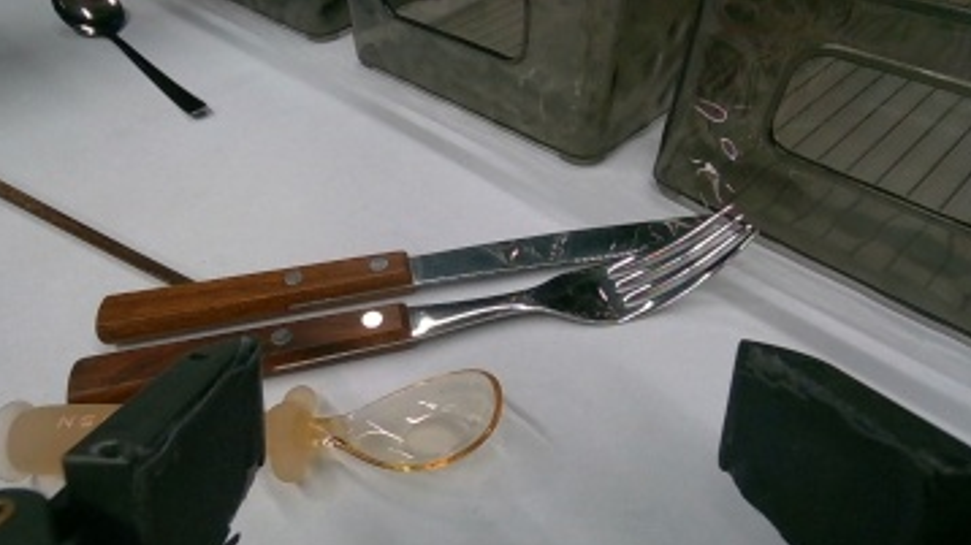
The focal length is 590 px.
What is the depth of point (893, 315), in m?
0.171
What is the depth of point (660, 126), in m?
0.240
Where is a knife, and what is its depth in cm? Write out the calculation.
Pixel: (155, 313)
Edges: (95, 322), (682, 232)
Span in pixels = sqrt((682 - 95)^2 + (322 - 232)^2) = 594 px
Actual span ≈ 18.6 cm
Distance = focal length * actual span / span in pixels = 590 * 18.6 / 594 = 18.5 cm
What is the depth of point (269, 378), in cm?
17.2
